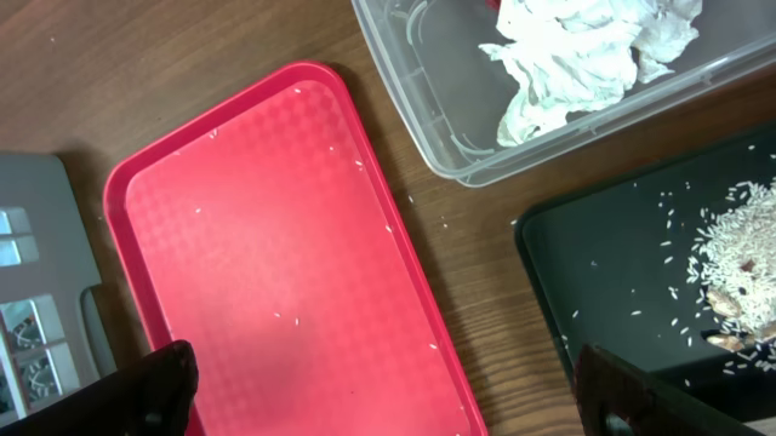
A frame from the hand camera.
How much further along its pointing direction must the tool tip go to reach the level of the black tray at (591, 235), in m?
0.213 m
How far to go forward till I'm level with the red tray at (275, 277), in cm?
25.5 cm
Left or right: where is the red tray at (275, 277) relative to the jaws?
left
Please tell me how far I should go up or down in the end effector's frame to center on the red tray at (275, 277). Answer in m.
down: 0.144 m
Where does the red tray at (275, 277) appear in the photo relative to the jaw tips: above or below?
above
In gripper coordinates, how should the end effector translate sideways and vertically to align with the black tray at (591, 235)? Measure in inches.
right: 6.6 in; down: 2.9 in
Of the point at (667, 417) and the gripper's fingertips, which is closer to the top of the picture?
the gripper's fingertips
